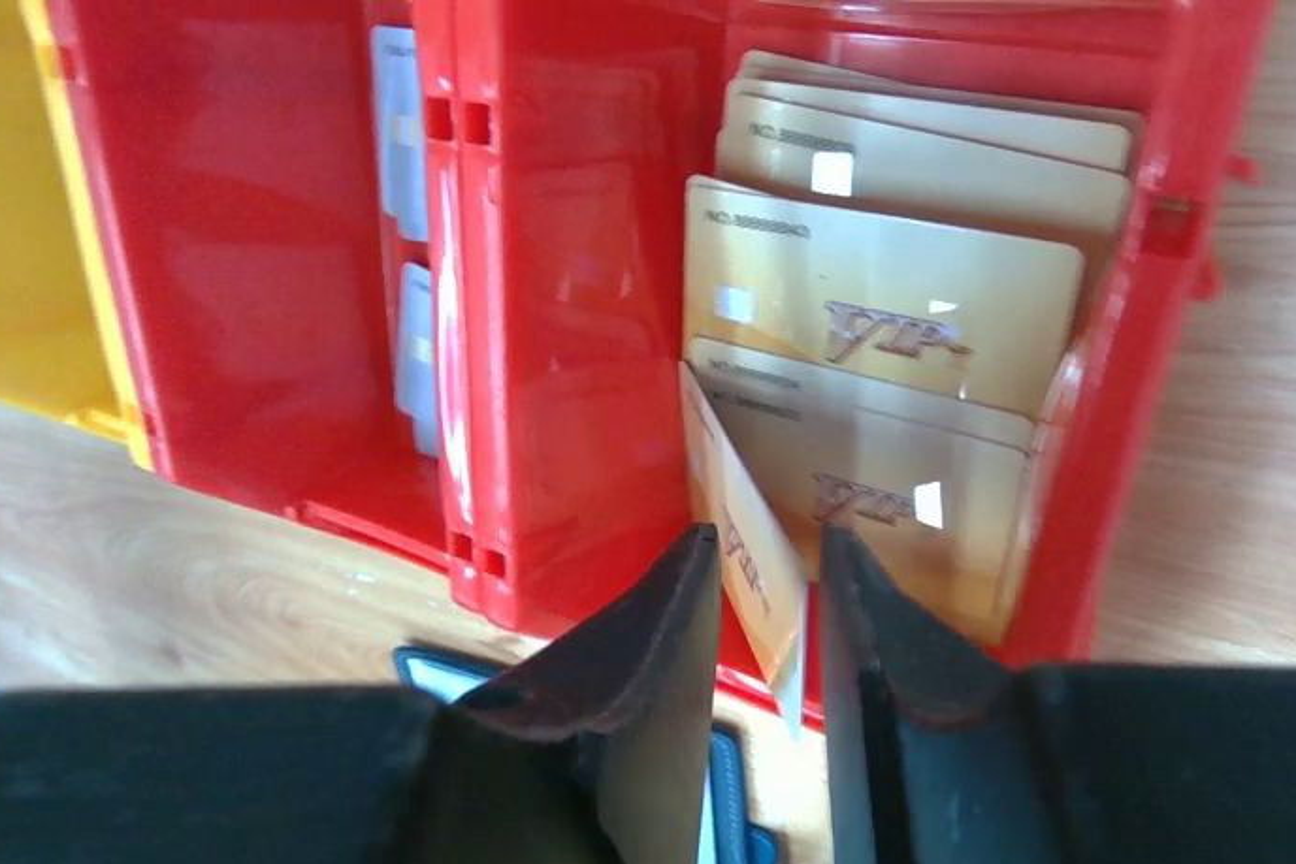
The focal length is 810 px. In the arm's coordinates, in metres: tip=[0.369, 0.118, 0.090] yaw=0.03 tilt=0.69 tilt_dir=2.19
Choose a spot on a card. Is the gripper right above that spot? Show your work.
Card: pixel (925, 305)
Going straight down, the gripper lands at: (840, 455)
Offset right in the picture ≈ 0.021 m
Offset up in the picture ≈ 0.038 m
Picture right, in the arm's axes = (cos(yaw), sin(yaw)) = (cos(0.03), sin(0.03)) = (1.000, 0.030)
Picture up, in the arm's axes = (-sin(yaw), cos(yaw)) = (-0.030, 1.000)
Move = offset right * picture right + offset up * picture up = 0.021 * (1.000, 0.030) + 0.038 * (-0.030, 1.000) = (0.020, 0.039) m
Goal = tip + move = (0.369, 0.118) + (0.020, 0.039) = (0.389, 0.157) m
Distance to move = sqrt(0.020^2 + 0.039^2) = 0.044 m
Lined up (within 0.02 m)? 0.044 >= 0.02, so no
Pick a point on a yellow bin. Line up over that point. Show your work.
Yellow bin: pixel (49, 347)
Going straight down, the gripper lands at: (840, 455)
Offset right in the picture ≈ -0.290 m
Offset up in the picture ≈ 0.013 m
Picture right, in the arm's axes = (cos(yaw), sin(yaw)) = (cos(0.03), sin(0.03)) = (1.000, 0.030)
Picture up, in the arm's axes = (-sin(yaw), cos(yaw)) = (-0.030, 1.000)
Move = offset right * picture right + offset up * picture up = -0.290 * (1.000, 0.030) + 0.013 * (-0.030, 1.000) = (-0.290, 0.004) m
Goal = tip + move = (0.369, 0.118) + (-0.290, 0.004) = (0.079, 0.122) m
Distance to move = sqrt((-0.290)^2 + 0.004^2) = 0.290 m
Lined up to begin with (within 0.02 m)? 0.290 >= 0.02, so no
